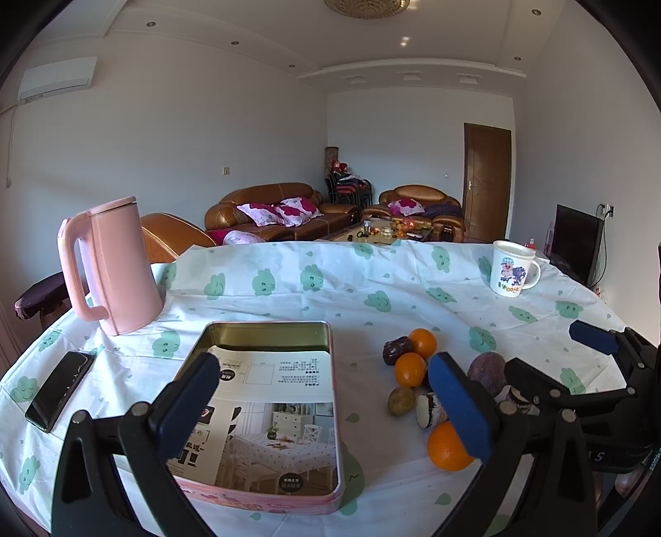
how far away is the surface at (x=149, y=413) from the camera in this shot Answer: About 0.06 metres.
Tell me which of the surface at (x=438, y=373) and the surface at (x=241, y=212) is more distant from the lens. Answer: The surface at (x=241, y=212).
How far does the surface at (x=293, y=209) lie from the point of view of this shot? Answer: Depth: 2.96 metres.
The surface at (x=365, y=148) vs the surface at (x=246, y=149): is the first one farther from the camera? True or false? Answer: True.
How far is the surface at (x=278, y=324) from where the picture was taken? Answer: I'd estimate 0.29 metres.
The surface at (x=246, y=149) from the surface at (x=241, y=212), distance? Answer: I get 1.03 metres.
